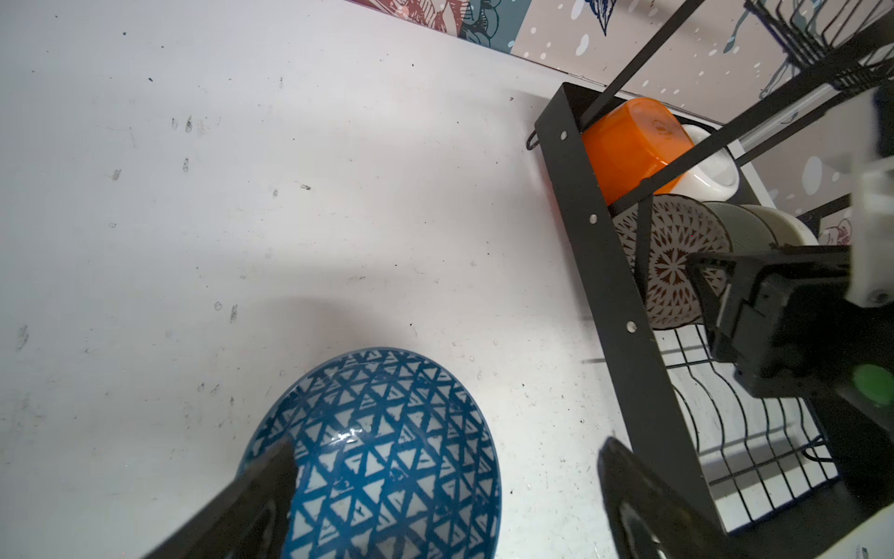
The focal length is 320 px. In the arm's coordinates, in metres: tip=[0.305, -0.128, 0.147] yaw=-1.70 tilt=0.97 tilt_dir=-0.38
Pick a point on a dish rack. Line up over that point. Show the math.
Dish rack: pixel (759, 460)
Going straight down, the gripper lands at: (371, 447)
Error right in the picture ~ 0.390 m
Error up in the picture ~ -0.016 m
Picture right, in the arm's axes = (cos(yaw), sin(yaw)) = (cos(-1.70), sin(-1.70)) = (-0.129, -0.992)
Picture up, in the arm's axes = (-sin(yaw), cos(yaw)) = (0.992, -0.129)
Move = error right * picture right + error up * picture up = 0.390 * (-0.129, -0.992) + (-0.016) * (0.992, -0.129) = (-0.066, -0.385) m
Goal = tip + move = (0.305, -0.128) + (-0.066, -0.385) = (0.239, -0.513) m
Distance to move = sqrt((-0.066)**2 + (-0.385)**2) = 0.391 m
Lined up to begin with (within 0.02 m)? 0.391 >= 0.02, so no
